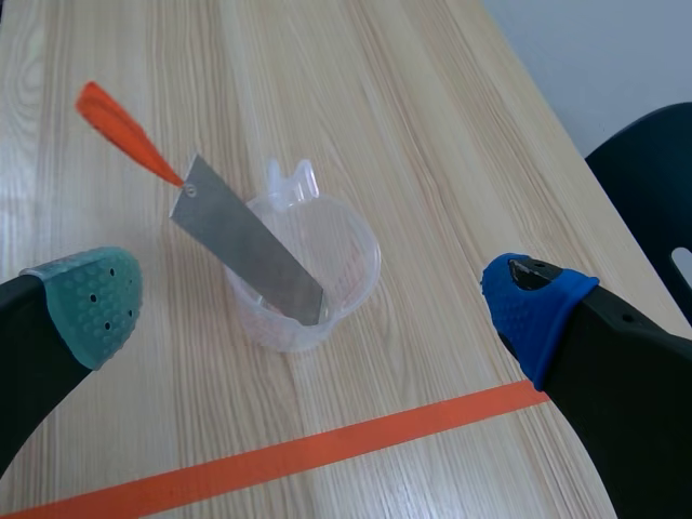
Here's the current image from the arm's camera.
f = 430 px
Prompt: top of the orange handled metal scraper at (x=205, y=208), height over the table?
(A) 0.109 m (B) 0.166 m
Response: B

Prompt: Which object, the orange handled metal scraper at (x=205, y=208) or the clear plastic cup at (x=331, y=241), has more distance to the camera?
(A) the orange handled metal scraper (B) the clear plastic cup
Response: B

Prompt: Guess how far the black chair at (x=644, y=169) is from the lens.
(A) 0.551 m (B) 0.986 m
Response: A

